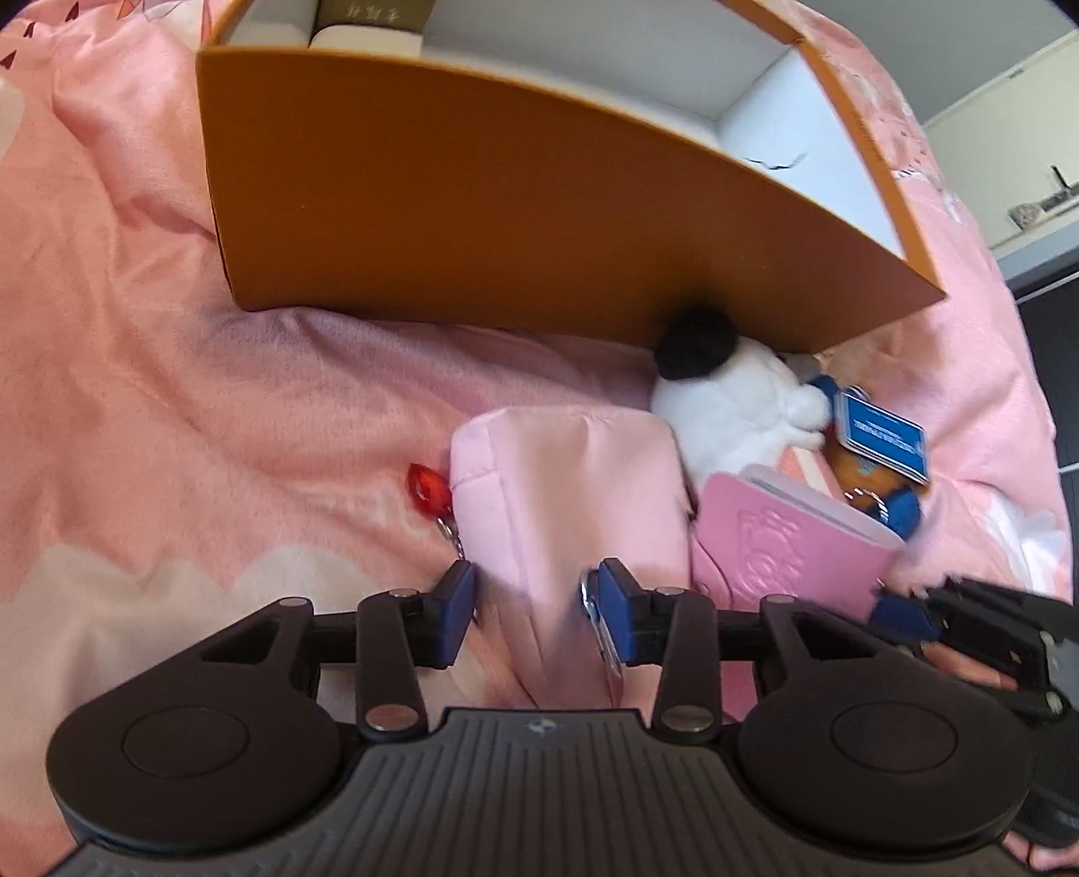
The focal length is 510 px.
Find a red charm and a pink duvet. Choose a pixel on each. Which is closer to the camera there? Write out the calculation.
Red charm: at (429, 491), depth ≈ 16.5 cm
Pink duvet: at (200, 461), depth ≈ 13.0 cm
Depths: 13.0 < 16.5
Closer: pink duvet
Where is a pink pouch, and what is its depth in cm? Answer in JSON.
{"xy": [556, 491], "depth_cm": 15.9}
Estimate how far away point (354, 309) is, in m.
0.164
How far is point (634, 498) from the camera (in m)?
0.176
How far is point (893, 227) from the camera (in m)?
0.201
